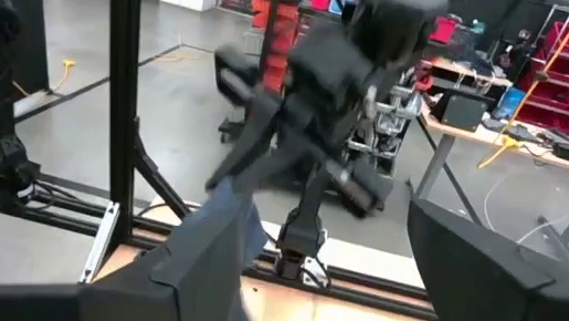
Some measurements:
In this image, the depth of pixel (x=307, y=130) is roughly 0.3 meters.
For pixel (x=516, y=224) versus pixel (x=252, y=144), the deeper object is pixel (x=516, y=224).
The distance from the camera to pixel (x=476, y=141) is 2.3 meters.
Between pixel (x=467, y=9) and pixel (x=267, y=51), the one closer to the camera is pixel (x=267, y=51).
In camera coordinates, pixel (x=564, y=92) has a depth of 5.3 meters.
